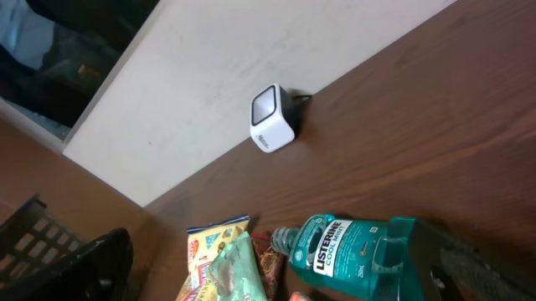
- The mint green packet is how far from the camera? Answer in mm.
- 300 mm or so.
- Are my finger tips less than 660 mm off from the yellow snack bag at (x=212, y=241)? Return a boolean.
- True
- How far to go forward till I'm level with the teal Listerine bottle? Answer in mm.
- Close to 104 mm.
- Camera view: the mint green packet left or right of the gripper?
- It's left for the mint green packet.
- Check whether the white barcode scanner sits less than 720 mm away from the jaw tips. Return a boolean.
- True
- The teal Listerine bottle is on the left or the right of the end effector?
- Right.
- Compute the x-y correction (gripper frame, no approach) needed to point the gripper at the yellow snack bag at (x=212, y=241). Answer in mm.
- It's 83 mm left and 228 mm down in the gripper's frame.
